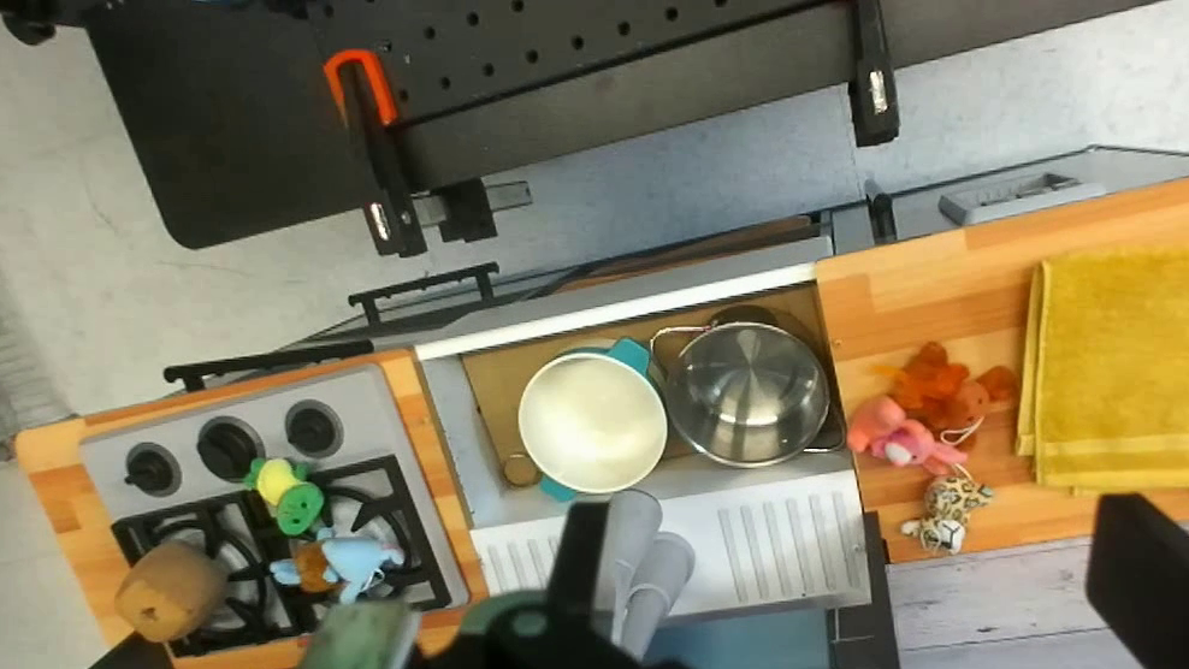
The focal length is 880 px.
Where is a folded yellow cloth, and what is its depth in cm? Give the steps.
Position in the image: (1172, 354)
Opposite edges: (1167, 247), (1172, 489)
Size in pixels = √((1172 − 1167)² + (489 − 247)²) = 242 px
True size ≈ 16.8 cm
Distance from the camera = focal length × true size / size in pixels = 880 × 16.8 / 242 = 61.1 cm
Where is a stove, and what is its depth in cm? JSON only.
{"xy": [272, 432], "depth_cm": 72.4}
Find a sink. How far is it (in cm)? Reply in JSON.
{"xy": [461, 422], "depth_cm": 75.1}
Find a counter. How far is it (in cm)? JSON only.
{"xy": [952, 283], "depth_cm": 62.5}
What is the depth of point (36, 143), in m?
1.301
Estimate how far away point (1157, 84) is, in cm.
109.0
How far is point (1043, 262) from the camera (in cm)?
57.9
